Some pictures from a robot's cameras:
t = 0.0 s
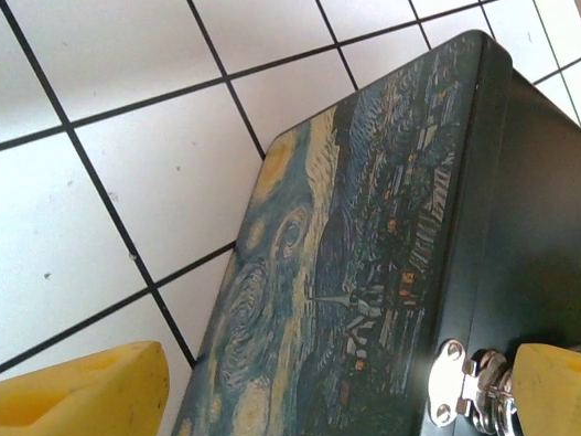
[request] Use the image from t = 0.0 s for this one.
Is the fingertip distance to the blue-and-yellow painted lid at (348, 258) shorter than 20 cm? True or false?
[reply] True
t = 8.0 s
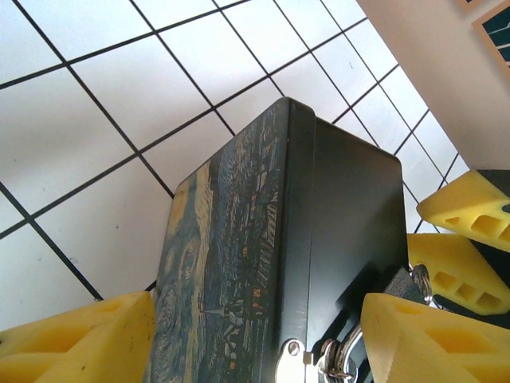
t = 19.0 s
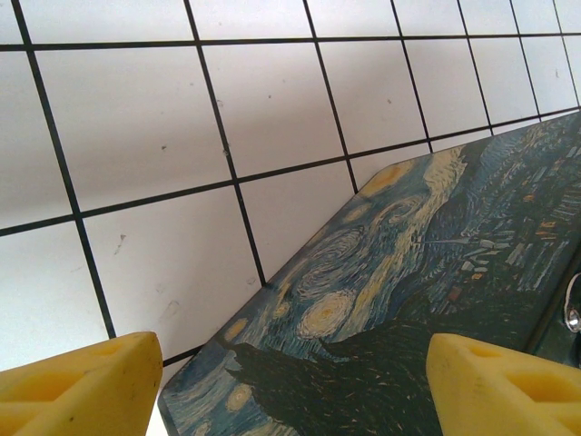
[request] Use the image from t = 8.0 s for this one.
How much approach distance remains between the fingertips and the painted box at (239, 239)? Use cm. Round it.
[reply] Roughly 6 cm
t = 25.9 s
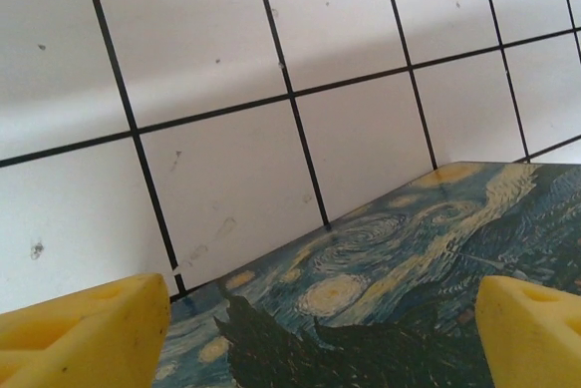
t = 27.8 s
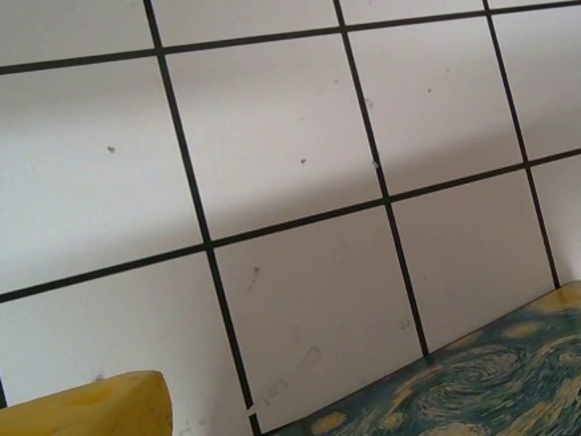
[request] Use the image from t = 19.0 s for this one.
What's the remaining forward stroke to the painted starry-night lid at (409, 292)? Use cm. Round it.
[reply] Roughly 5 cm
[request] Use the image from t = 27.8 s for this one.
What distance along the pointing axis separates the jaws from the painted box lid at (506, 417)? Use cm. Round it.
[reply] Roughly 8 cm
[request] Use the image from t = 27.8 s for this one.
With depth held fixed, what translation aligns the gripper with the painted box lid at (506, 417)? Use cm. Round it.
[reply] Right 5 cm; down 9 cm
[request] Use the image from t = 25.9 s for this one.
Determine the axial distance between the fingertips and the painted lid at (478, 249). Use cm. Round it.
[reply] Roughly 7 cm
